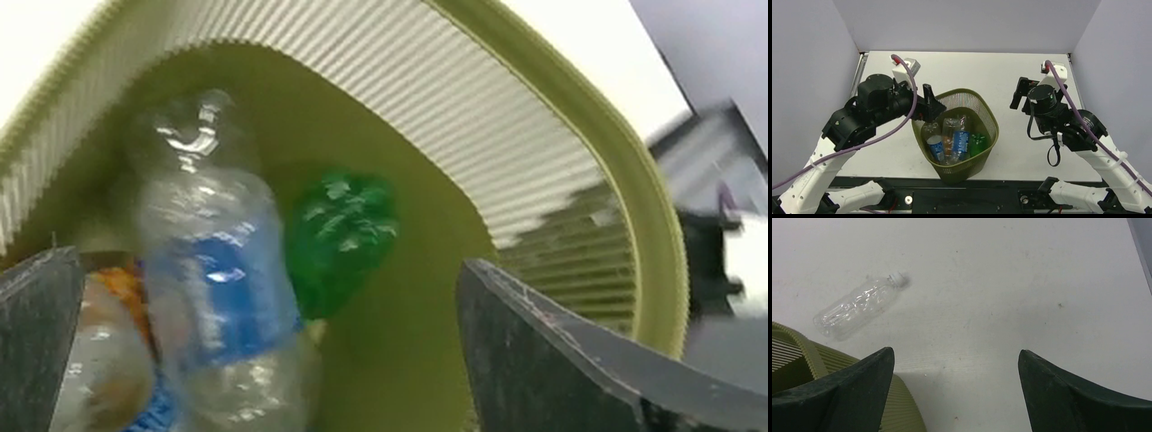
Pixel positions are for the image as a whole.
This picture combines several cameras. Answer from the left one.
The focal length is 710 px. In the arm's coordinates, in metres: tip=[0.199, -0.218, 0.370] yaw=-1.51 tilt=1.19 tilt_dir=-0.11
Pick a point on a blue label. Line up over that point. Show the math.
Blue label: pixel (212, 290)
Going straight down, the gripper lands at: (106, 332)
Gap right in the image ≈ 0.052 m
Gap up in the image ≈ 0.024 m
Image right, in the arm's axes = (cos(yaw), sin(yaw)) = (cos(-1.51), sin(-1.51)) = (0.061, -0.998)
Image up, in the arm's axes = (-sin(yaw), cos(yaw)) = (0.998, 0.061)
Move = gap right · image right + gap up · image up = 0.052 · (0.061, -0.998) + 0.024 · (0.998, 0.061) = (0.027, -0.050) m
Target = tip + move = (0.199, -0.218) + (0.027, -0.050) = (0.226, -0.268) m
Length of the move = √(0.027² + (-0.050)²) = 0.057 m
Lined up before the move (within 0.02 m)? 0.057 ≥ 0.02, so no
